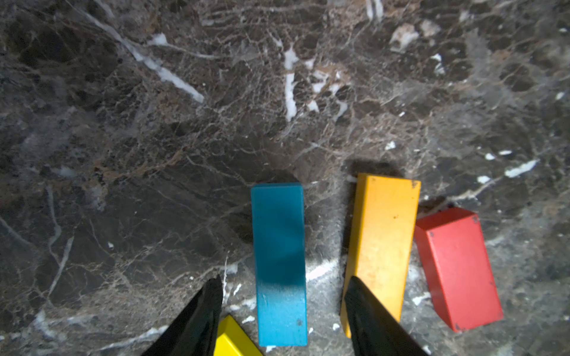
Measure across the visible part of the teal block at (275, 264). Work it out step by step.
Real size ≈ 2.9 cm
Endpoints: (255, 266), (305, 263)
Apparent size = √((305 − 255)² + (266 − 263)²) = 50 px
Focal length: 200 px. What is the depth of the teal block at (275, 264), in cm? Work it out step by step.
Depth = focal length × real size ÷ apparent size = 200 × 2.9 ÷ 50 = 11.6 cm
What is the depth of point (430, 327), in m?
0.13
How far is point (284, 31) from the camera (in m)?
0.12
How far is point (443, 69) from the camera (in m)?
0.12
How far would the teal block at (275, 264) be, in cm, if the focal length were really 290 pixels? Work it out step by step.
Depth = focal length × real size ÷ apparent size = 290 × 2.9 ÷ 50 = 16.8 cm
